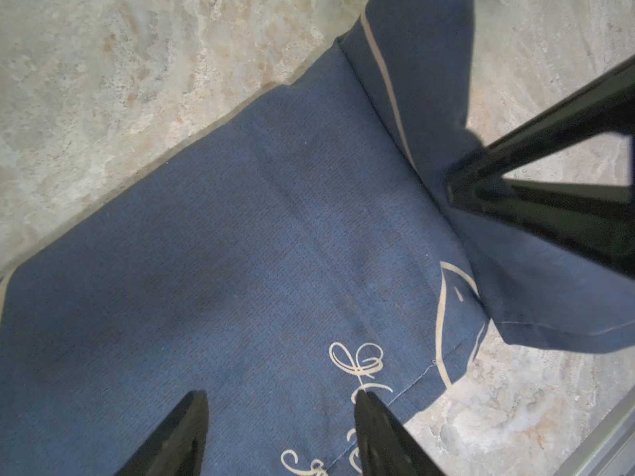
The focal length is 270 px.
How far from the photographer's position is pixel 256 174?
16.9 centimetres

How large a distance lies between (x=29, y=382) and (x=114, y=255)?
0.246 feet

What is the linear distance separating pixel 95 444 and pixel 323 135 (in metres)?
0.218

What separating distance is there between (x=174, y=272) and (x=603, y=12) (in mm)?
439

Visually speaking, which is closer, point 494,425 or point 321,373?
point 321,373

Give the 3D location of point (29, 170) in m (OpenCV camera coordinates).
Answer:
(-0.161, -0.036, 0.130)

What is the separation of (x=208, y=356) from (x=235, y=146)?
0.405 feet

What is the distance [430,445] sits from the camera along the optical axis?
0.675 feet

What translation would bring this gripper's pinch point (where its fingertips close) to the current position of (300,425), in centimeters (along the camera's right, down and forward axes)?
(0.0, 6.1, 7.6)

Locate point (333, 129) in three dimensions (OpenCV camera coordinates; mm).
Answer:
(10, -68, 184)

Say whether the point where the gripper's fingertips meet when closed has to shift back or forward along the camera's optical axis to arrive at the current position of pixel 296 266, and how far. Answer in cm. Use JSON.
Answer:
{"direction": "forward", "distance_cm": 7.5}

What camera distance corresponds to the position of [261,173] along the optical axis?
16.9cm

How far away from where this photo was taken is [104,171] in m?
0.143

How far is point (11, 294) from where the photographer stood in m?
0.124

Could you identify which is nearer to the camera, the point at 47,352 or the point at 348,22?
the point at 47,352

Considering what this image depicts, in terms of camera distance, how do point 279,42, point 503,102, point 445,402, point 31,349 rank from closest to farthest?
point 31,349 → point 279,42 → point 445,402 → point 503,102

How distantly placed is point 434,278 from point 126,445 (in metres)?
0.214

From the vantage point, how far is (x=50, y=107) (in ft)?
0.444

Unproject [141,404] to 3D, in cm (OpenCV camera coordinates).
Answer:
(-10.0, 8.9, 13.9)

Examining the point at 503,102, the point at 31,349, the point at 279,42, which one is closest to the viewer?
the point at 31,349

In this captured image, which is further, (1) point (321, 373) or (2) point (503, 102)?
(2) point (503, 102)

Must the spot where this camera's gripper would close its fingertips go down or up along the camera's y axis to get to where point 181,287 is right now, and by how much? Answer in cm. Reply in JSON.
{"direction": "up", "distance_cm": 2.5}

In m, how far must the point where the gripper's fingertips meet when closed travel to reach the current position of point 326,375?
0.089

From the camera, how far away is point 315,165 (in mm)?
177

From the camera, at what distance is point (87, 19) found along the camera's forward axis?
0.144 metres

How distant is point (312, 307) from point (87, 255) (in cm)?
13.6

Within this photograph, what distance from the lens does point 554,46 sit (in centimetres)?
27.0
